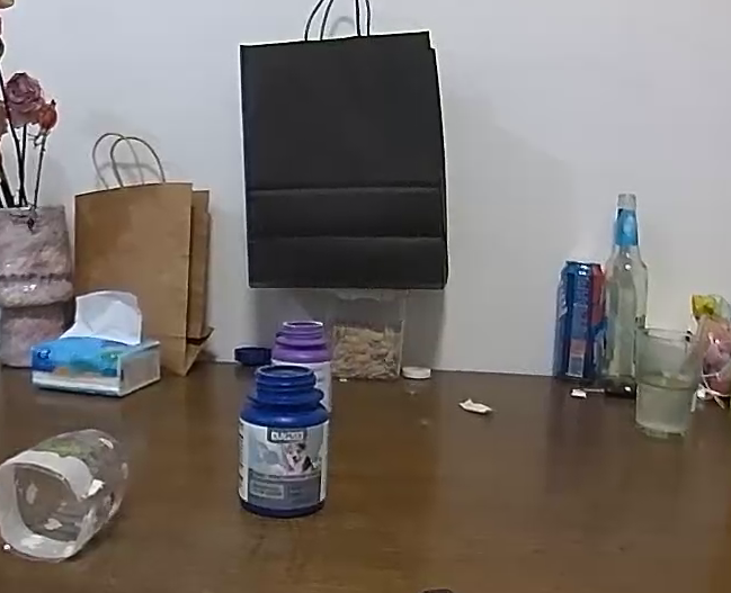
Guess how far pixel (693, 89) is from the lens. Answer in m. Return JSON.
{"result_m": 0.963}
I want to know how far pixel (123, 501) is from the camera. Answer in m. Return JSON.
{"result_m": 0.466}
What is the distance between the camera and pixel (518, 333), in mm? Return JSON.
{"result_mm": 1005}
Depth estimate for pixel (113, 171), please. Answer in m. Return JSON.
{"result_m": 0.984}
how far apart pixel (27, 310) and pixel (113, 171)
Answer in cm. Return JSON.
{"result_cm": 24.9}
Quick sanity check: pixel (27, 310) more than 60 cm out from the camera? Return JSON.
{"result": true}
